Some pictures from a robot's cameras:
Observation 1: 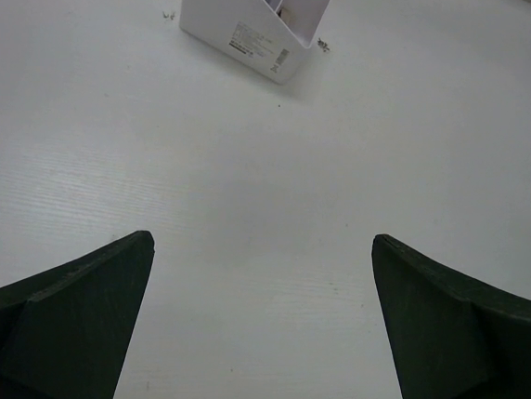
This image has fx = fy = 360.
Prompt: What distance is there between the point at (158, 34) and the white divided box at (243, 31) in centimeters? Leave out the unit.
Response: 10.0

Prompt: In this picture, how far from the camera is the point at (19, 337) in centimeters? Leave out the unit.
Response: 7.4

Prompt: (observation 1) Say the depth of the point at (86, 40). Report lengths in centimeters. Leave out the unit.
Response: 37.6

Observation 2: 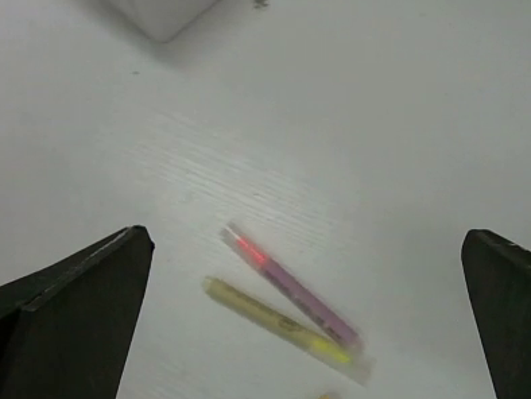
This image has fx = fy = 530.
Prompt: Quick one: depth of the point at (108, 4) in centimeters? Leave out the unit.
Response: 45.6

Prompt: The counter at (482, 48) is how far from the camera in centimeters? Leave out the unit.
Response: 41.2

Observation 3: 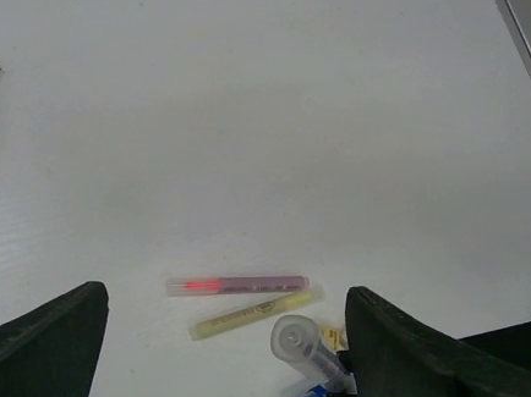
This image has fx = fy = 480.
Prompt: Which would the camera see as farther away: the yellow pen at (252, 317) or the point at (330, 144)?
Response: point at (330, 144)

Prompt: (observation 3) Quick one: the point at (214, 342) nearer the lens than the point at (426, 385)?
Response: No.

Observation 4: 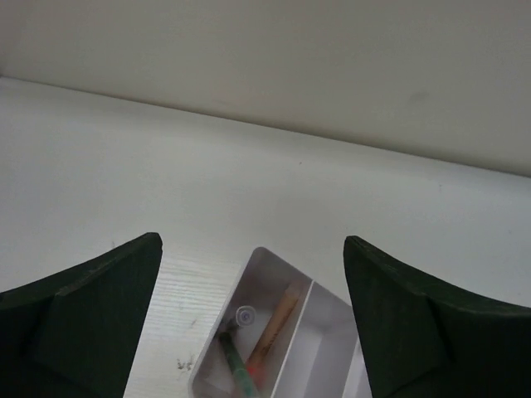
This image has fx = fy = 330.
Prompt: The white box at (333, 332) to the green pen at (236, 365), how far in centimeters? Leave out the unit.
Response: 10.5

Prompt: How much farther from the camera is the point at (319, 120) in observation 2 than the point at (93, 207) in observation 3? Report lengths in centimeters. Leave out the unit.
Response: 5.7

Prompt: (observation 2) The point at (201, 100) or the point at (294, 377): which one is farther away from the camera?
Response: point at (201, 100)

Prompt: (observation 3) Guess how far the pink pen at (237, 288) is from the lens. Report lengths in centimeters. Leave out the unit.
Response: 36.7

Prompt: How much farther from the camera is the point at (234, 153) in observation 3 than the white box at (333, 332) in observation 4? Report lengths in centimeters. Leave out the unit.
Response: 11.7

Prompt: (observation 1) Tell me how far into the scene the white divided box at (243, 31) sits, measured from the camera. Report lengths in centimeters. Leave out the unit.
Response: 38.1

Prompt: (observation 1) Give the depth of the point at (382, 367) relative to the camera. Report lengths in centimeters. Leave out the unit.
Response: 37.2

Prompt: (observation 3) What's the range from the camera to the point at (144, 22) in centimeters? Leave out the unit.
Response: 41.2

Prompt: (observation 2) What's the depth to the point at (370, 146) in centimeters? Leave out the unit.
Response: 38.9

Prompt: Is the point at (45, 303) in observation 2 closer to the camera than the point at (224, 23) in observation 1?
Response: Yes.

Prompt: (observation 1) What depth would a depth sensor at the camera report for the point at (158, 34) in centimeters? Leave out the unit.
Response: 40.4

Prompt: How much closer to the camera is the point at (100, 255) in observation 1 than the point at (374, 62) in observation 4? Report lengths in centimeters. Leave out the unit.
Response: 20.1

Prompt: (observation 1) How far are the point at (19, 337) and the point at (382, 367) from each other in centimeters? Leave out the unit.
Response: 37.4

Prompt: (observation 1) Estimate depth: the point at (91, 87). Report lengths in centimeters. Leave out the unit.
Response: 36.3

